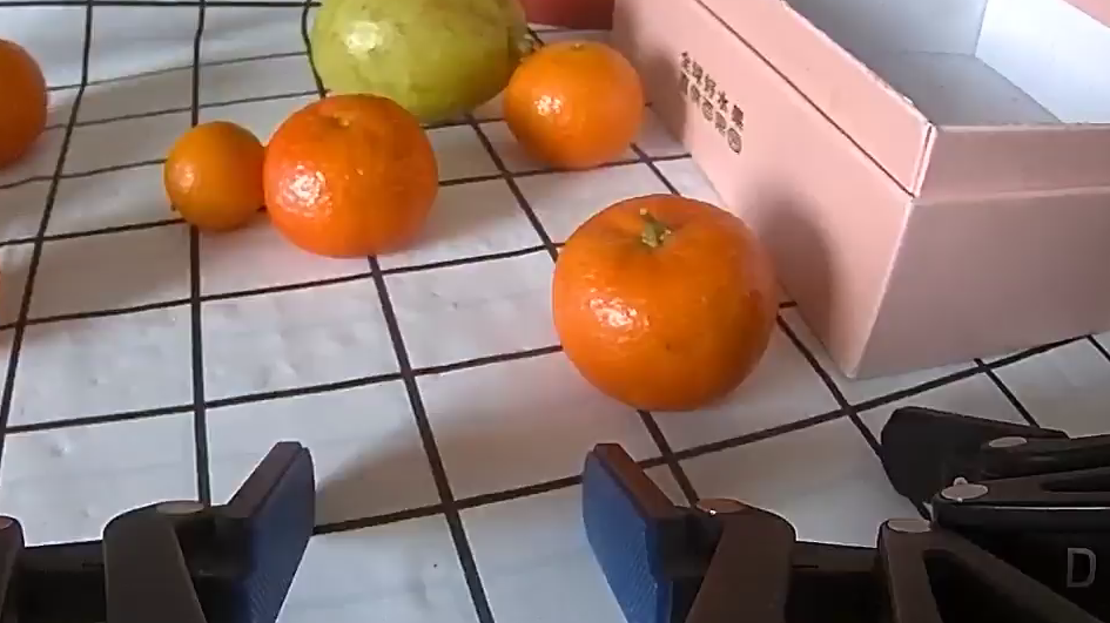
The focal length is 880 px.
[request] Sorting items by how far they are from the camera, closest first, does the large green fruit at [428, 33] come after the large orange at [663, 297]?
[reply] yes
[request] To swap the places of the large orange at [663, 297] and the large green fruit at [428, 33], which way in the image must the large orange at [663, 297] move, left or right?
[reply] left
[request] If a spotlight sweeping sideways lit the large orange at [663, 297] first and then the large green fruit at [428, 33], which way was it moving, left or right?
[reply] left
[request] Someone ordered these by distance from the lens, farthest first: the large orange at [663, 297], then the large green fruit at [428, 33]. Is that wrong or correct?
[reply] wrong
